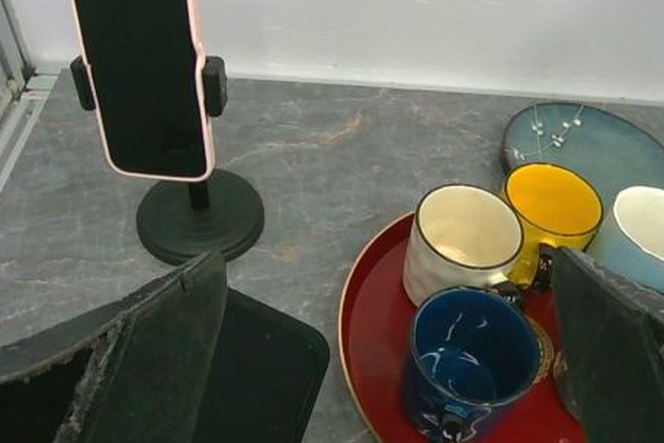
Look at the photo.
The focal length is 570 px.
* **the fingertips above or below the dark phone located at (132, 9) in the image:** below
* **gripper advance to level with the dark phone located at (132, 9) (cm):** 22.2
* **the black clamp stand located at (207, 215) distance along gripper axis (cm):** 22.9
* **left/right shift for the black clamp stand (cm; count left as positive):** 16.6
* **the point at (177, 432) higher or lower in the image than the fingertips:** lower
